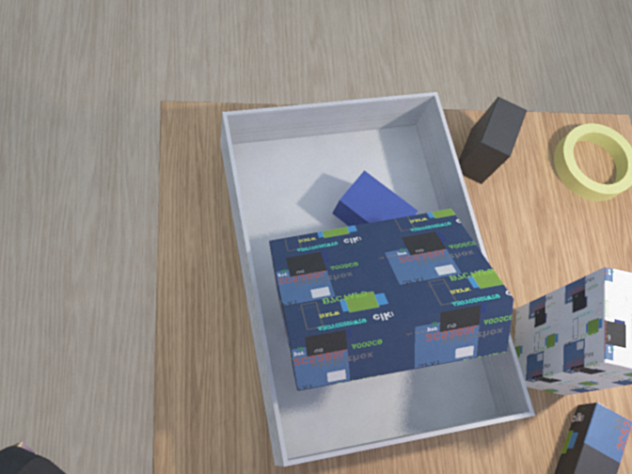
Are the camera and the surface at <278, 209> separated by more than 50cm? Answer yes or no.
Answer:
Yes.
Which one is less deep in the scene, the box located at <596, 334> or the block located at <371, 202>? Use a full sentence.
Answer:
Checking the box located at <596, 334> against the block located at <371, 202>, the one with less depth is the box.
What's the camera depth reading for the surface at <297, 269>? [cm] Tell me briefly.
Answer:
The surface at <297, 269> lies at roughly 59.3cm from the camera.
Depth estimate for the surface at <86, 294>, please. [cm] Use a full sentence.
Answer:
The camera sees the surface at <86, 294> at a depth of 150.6cm.
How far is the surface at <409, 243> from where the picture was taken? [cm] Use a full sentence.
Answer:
In this image, the depth of the surface at <409, 243> is roughly 61.3cm.
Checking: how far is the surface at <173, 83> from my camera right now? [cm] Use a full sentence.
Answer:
Along the camera's viewing axis, the surface at <173, 83> is 174.9cm out.
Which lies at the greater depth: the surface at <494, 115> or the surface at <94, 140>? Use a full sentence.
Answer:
Given the surface at <494, 115> and the surface at <94, 140>, the farther one from the lens is the surface at <94, 140>.
